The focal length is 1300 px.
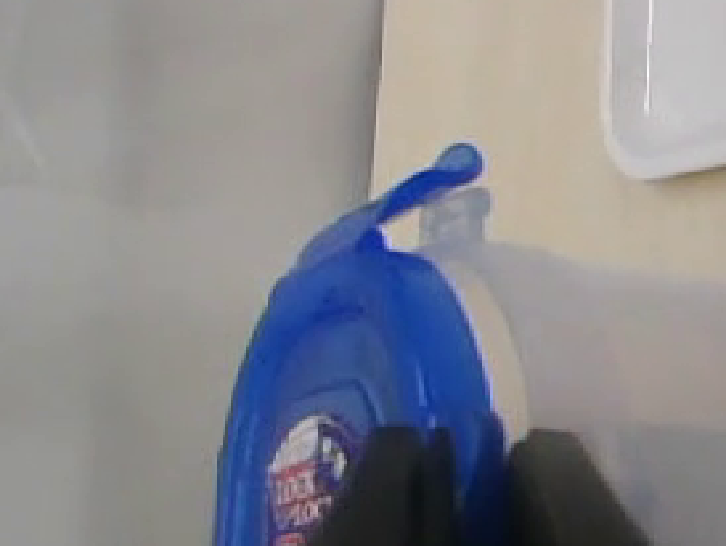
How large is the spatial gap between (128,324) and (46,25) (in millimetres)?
143

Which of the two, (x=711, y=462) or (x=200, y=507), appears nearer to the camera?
(x=711, y=462)

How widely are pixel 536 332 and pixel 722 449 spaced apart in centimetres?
2.4

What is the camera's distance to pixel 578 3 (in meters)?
0.476

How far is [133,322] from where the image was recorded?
628mm

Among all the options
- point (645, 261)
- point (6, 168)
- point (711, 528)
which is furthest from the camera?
point (6, 168)

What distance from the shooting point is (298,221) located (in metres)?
0.657

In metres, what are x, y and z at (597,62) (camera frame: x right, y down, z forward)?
(0.084, -0.076, 0.460)

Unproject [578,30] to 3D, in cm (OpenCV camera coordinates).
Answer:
(8.0, -9.0, 47.4)

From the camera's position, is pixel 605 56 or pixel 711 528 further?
pixel 605 56

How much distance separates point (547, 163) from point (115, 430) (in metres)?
0.255

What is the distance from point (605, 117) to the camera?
1.420 ft

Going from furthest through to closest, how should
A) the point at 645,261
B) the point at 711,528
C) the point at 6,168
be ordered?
the point at 6,168, the point at 645,261, the point at 711,528

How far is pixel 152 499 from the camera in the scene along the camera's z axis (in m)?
0.629

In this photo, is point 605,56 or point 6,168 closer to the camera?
point 605,56

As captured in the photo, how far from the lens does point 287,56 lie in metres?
0.657

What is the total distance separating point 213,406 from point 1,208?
0.439 feet

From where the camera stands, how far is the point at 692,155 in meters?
0.389

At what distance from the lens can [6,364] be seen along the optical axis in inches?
23.97

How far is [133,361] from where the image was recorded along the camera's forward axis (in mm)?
627

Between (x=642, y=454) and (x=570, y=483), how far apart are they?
0.101ft

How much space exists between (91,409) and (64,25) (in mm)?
178

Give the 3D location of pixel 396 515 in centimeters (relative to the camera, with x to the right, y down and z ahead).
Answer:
(0.3, 1.9, 10.3)
